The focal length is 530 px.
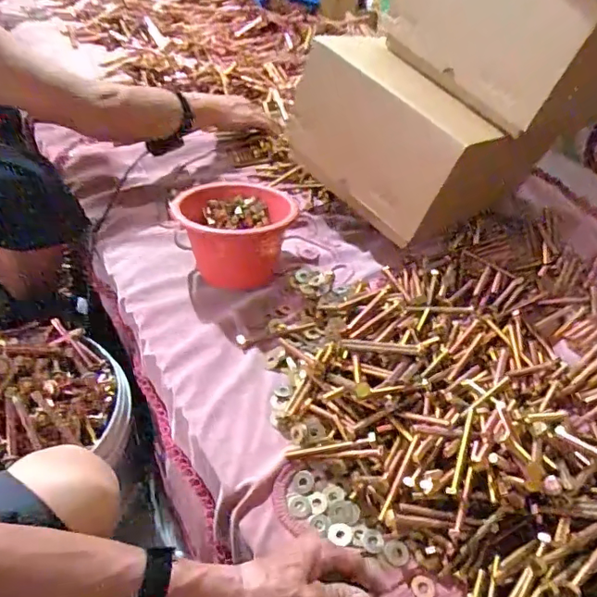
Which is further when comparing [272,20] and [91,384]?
[272,20]

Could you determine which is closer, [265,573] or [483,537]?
[265,573]

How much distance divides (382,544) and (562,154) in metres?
0.892

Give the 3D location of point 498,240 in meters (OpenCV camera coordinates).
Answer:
(0.355, -0.102, 0.935)

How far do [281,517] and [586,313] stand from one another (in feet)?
1.890

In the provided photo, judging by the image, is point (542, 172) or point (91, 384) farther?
point (542, 172)

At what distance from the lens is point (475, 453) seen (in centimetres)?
54.5

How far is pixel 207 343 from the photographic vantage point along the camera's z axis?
2.337 feet

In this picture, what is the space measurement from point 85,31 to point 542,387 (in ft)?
4.495

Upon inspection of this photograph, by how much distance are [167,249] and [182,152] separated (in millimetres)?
260

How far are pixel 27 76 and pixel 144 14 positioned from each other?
0.705m

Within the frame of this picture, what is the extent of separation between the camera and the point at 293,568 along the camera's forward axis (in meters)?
0.450

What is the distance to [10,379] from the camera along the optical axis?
723 mm

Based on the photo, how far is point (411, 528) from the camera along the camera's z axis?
1.788ft

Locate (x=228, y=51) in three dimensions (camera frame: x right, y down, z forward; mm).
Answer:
(-171, -603, 1355)

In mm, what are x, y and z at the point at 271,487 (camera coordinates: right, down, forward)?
(-30, 214, 581)

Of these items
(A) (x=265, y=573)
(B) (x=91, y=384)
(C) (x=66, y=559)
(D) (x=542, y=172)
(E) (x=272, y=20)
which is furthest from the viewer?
(E) (x=272, y=20)

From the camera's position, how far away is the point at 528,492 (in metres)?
0.511

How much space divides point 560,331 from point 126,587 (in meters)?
0.673

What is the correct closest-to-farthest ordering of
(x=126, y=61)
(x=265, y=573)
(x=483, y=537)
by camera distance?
(x=265, y=573), (x=483, y=537), (x=126, y=61)

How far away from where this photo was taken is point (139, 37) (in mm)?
1370

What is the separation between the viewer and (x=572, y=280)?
0.870m

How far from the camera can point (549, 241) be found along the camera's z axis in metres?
0.950
